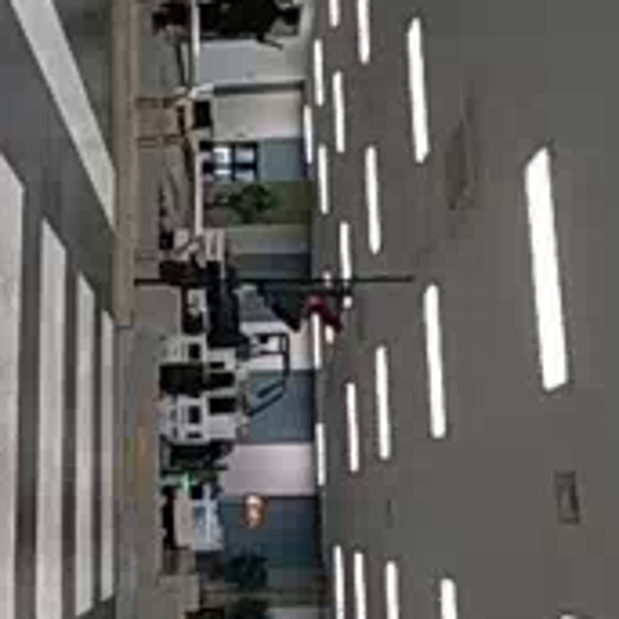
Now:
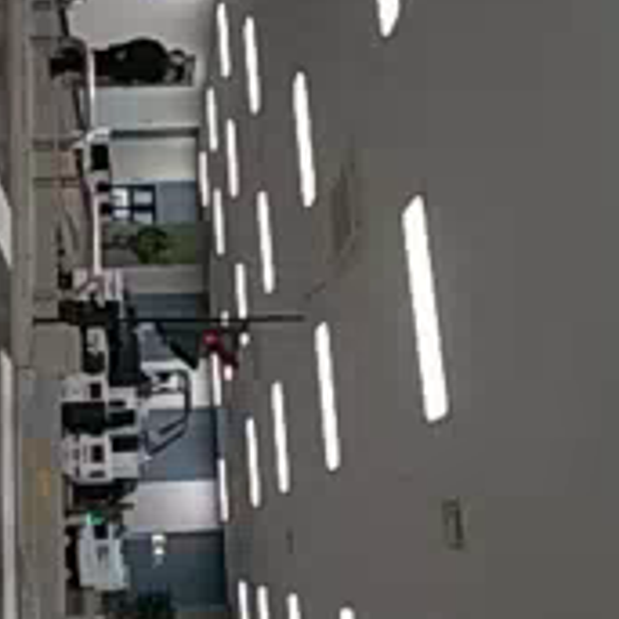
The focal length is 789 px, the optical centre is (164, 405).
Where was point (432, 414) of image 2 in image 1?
[550, 381]
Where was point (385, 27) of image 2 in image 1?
out of view
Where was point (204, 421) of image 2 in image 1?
[303, 384]
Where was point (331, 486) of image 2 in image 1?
[435, 454]
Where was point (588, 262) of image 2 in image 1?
out of view
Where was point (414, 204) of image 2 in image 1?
[539, 157]
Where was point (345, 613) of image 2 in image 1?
[446, 585]
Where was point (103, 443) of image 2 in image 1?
[200, 404]
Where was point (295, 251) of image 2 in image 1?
[403, 209]
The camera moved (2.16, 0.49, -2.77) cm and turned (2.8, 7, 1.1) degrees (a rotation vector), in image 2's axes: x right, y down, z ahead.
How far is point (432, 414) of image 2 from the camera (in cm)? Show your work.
In image 1: (550, 381)
Lens distortion: small
Corrected for the turn = (550, 381) rotated by (-2.8, -7, -1.1) degrees = (436, 414)
Parallax in x = 436 - 432 = 4 px, too small to triangulate
Depth by eye: about 436.0 cm
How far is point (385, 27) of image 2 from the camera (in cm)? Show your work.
In image 1: out of view, so can't triangulate
Depth by eye: about 499.6 cm
